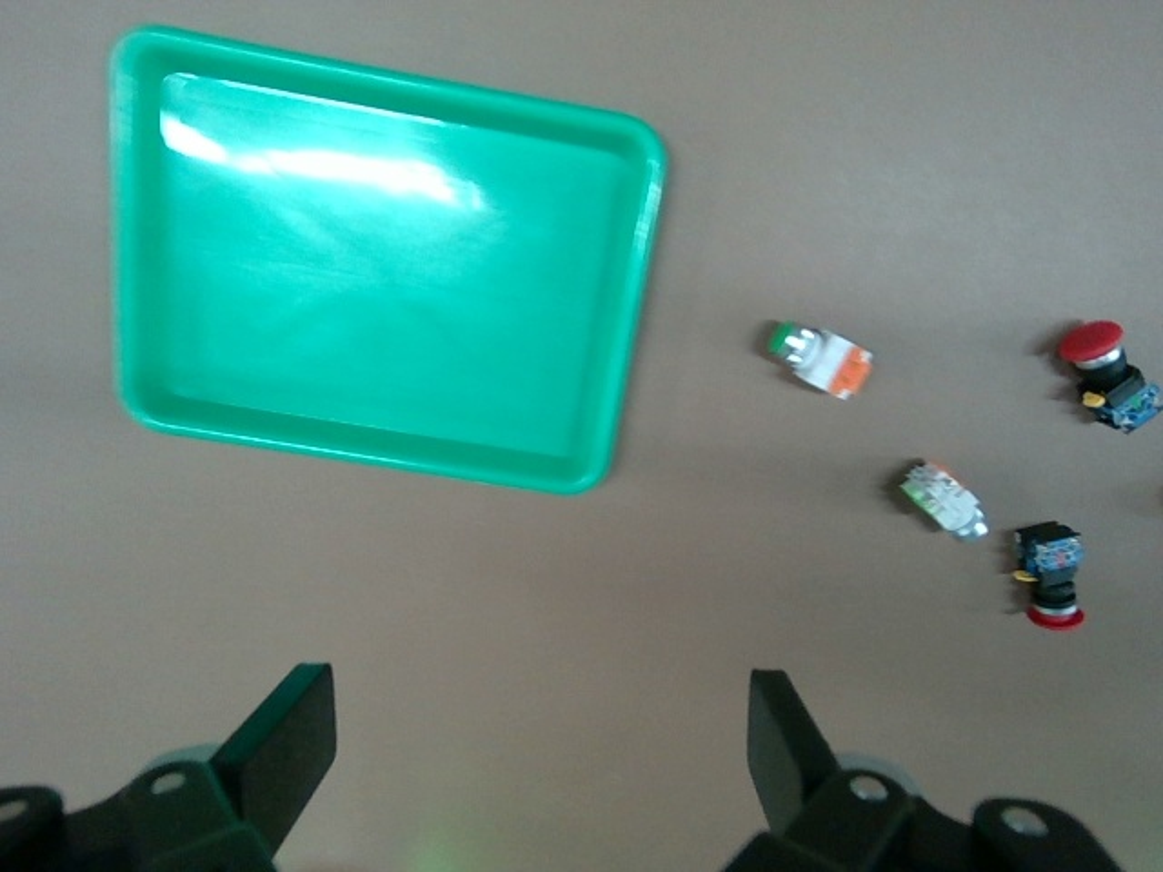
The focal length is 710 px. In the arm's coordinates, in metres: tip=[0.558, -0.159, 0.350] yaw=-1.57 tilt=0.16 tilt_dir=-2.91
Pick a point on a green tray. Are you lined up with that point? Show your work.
Green tray: pixel (364, 445)
Going straight down, the gripper lands at: (554, 411)
Gap right in the image: about -0.134 m
Gap up in the image: about -0.019 m
Image right, in the arm's axes = (cos(yaw), sin(yaw)) = (cos(-1.57), sin(-1.57)) = (0.001, -1.000)
Image up, in the arm's axes = (-sin(yaw), cos(yaw)) = (1.000, 0.001)
Move = gap right * image right + gap up * image up = -0.134 * (0.001, -1.000) + (-0.019) * (1.000, 0.001) = (-0.019, 0.134) m
Goal = tip + move = (0.558, -0.159) + (-0.019, 0.134) = (0.539, -0.025) m
Length of the move = sqrt((-0.019)^2 + 0.134^2) = 0.135 m
Lined up (within 0.02 m)? 0.135 >= 0.02, so no
